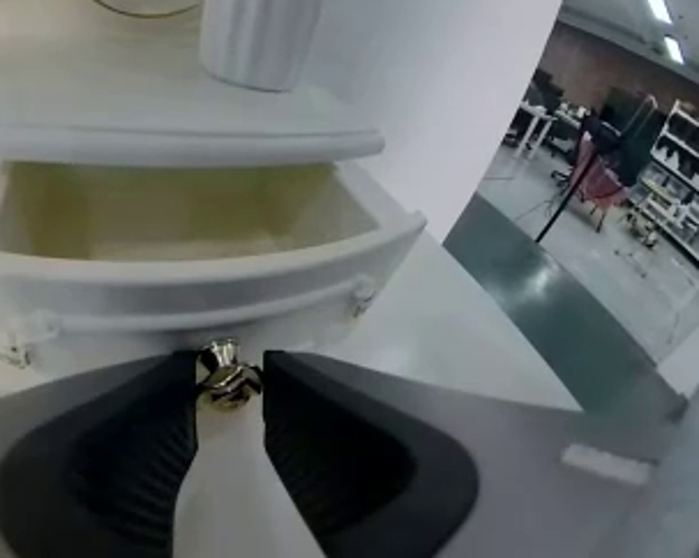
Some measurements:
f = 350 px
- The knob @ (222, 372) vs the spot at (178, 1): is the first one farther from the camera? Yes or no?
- no
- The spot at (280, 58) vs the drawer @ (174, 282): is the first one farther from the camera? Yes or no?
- yes
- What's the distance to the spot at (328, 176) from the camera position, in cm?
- I'd say 15.7 centimetres.
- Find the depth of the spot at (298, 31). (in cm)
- I'd say 13.2 centimetres.
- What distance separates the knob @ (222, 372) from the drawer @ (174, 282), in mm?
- Around 34 millimetres.
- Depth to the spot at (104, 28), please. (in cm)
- About 13.0 centimetres.
